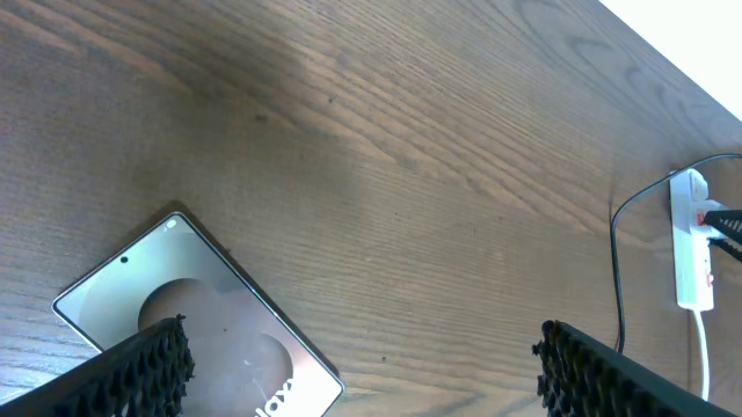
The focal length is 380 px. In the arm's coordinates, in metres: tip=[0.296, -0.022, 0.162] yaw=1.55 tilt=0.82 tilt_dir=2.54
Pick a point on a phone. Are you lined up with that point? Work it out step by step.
Phone: pixel (171, 276)
Spot straight below the gripper: (235, 307)
Offset right in the image ≈ -0.038 m
Offset up in the image ≈ 0.019 m
Image right, in the arm's axes = (cos(yaw), sin(yaw)) = (cos(1.55), sin(1.55)) = (0.021, 1.000)
Image up, in the arm's axes = (-sin(yaw), cos(yaw)) = (-1.000, 0.021)
Move = offset right × image right + offset up × image up = -0.038 × (0.021, 1.000) + 0.019 × (-1.000, 0.021) = (-0.020, -0.038) m
Goal = tip + move = (0.296, -0.022) + (-0.020, -0.038) = (0.276, -0.060) m
Length of the move = √((-0.020)² + (-0.038)²) = 0.043 m
Lined up (within 0.02 m)? 0.043 ≥ 0.02, so no
